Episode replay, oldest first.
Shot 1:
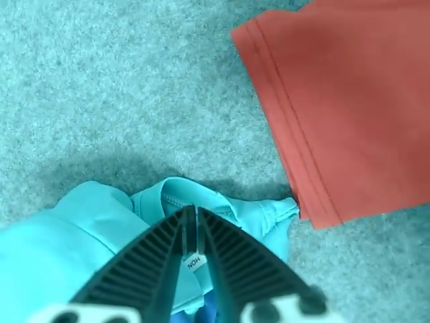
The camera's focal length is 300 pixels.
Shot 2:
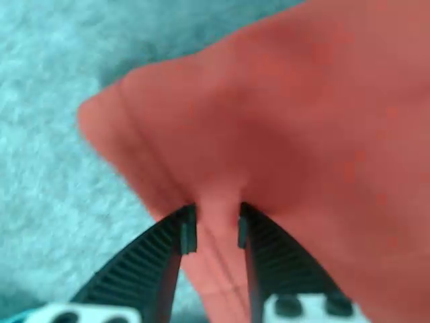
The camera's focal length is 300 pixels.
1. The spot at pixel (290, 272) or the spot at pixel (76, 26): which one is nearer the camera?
The spot at pixel (290, 272).
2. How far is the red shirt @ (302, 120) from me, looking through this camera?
4.6 in.
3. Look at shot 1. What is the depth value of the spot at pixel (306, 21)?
7.9 in.
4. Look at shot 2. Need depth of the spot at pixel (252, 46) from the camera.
4.3 in.
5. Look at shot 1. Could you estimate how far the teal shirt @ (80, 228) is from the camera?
7.6 in.
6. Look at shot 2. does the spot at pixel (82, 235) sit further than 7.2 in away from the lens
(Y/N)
N.
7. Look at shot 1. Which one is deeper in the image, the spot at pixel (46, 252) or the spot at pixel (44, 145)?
The spot at pixel (44, 145).
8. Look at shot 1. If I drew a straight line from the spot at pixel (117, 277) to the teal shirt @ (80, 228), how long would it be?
4.7 in.
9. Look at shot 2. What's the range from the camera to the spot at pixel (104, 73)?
4.6 in.
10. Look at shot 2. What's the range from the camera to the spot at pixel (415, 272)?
5.1 in.
